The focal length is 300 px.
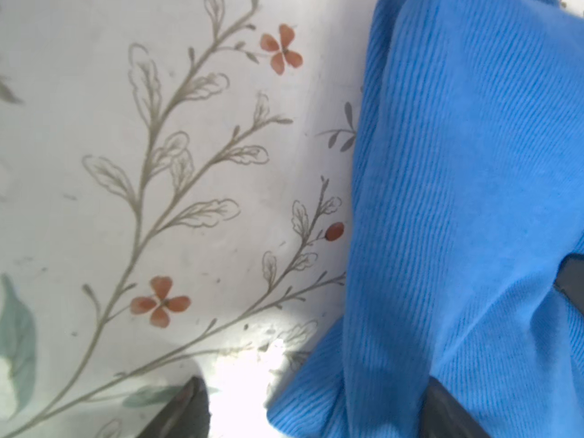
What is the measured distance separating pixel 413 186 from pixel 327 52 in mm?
47

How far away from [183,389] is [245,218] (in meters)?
0.05

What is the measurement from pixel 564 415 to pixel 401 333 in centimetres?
10.7

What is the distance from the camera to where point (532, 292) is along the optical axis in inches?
4.88

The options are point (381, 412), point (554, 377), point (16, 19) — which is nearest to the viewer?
point (16, 19)

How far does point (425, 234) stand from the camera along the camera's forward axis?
81 millimetres

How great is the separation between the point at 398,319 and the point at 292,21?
0.279ft

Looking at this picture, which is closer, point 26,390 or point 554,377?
point 26,390

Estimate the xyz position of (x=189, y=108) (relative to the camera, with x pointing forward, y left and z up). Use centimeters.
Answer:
(8.3, 2.7, 2.7)

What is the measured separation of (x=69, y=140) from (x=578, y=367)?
0.709 feet

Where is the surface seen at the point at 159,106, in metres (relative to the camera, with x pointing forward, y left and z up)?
(0.081, 0.033, 0.027)

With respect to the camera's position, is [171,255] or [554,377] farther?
[554,377]

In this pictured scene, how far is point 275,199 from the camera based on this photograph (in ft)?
0.31

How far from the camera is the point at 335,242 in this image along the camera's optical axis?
10.6 centimetres

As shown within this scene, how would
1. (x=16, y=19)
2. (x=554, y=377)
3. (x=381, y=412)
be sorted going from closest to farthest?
1. (x=16, y=19)
2. (x=381, y=412)
3. (x=554, y=377)

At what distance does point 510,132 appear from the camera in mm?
89

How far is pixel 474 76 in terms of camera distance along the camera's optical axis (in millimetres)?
80

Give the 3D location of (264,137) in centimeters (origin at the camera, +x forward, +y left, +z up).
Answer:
(9.1, 0.8, 2.2)

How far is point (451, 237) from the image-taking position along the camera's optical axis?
8.4 centimetres

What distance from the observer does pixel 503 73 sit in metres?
0.08

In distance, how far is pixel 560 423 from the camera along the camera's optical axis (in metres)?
0.12

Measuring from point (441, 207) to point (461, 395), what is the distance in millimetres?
74

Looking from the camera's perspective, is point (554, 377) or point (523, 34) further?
point (554, 377)
